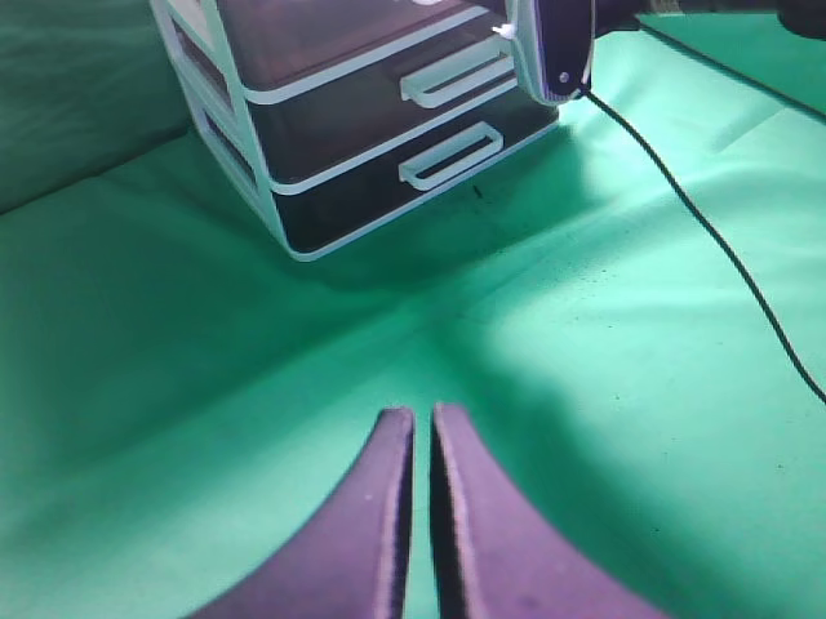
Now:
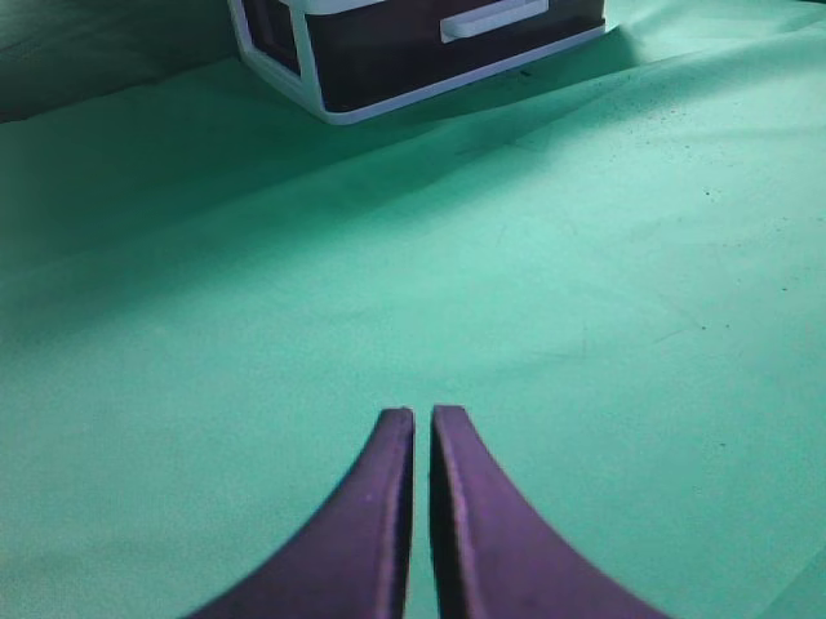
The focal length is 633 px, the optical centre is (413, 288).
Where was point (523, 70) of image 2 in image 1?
[476, 184]
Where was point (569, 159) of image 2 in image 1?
[509, 338]
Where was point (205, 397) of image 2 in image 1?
out of view
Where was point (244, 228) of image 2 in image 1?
[226, 426]
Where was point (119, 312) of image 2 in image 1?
[131, 538]
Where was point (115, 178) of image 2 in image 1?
[98, 342]
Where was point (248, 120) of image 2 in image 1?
[215, 251]
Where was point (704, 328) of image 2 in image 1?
hidden
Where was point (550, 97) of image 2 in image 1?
[497, 253]
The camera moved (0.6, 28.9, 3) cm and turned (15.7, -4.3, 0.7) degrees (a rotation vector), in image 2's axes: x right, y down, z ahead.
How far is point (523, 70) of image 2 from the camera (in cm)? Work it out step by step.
In image 1: (476, 184)
Lens distortion: small
Without the rotation = (476, 184) rotated by (-15.7, 4.3, -0.7) degrees = (524, 358)
Shift in y = 358 − 70 = 288 px
Pixels from centre = 358 − 288 = 70 px
Depth = (focal length × move down − pixels from centre × move ahead) ÷ shift = (633 × 28.9 − 70 × 3) ÷ 288 = (18293.7 − 210) ÷ 288 = 18083.7 ÷ 288 = 62.8 cm
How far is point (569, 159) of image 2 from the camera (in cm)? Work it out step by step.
In image 1: (509, 338)
Lens distortion: small
Without the rotation = (509, 338) rotated by (-15.7, 4.3, -0.7) degrees = (568, 522)
Shift in y = 522 − 159 = 363 px
Pixels from centre = 522 − 288 = 234 px
Depth = (focal length × move down − pixels from centre × move ahead) ÷ shift = (633 × 28.9 − 234 × 3) ÷ 363 = (18293.7 − 702) ÷ 363 = 17591.7 ÷ 363 = 48.5 cm
